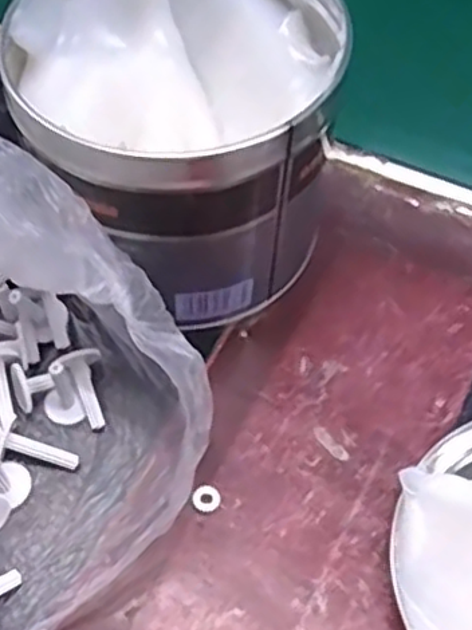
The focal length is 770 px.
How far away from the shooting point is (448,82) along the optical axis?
0.711m

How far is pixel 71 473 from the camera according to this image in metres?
0.298

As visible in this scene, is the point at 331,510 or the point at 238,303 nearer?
the point at 331,510

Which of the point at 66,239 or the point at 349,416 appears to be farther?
the point at 349,416

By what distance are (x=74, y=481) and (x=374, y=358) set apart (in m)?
0.137

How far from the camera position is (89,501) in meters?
0.291

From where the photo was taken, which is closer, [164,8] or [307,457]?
[307,457]

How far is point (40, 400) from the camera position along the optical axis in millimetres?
313

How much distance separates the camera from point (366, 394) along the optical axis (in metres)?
0.325

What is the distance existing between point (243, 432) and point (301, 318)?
0.063 meters

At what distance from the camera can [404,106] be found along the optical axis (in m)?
0.720

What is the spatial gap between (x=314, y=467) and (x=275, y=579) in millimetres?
49

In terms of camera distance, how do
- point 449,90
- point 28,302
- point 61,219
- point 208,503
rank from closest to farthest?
point 61,219
point 208,503
point 28,302
point 449,90

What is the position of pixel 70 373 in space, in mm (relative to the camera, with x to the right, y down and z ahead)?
(-69, 24, 312)

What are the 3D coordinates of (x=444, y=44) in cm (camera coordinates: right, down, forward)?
(17.0, -22.0, 68.4)

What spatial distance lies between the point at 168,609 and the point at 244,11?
0.244 metres

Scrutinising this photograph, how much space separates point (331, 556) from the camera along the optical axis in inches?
11.19

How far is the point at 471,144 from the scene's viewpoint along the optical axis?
0.769 metres

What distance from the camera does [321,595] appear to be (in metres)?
0.276

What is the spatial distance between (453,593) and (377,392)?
0.091 meters

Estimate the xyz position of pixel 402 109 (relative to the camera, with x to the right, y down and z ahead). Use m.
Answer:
(0.145, -0.179, 0.720)

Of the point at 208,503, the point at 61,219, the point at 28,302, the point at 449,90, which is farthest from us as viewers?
the point at 449,90

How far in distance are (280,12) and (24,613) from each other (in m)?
0.258
